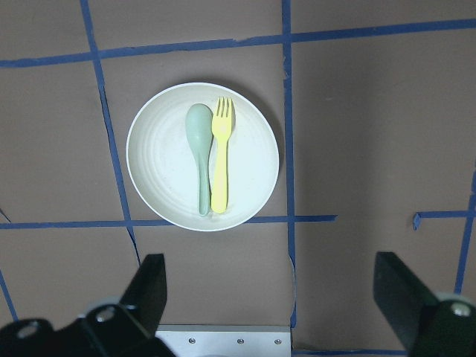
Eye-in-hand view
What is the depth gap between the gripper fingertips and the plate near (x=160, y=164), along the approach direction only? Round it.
about 32 cm
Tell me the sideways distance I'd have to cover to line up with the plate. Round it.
13 cm left
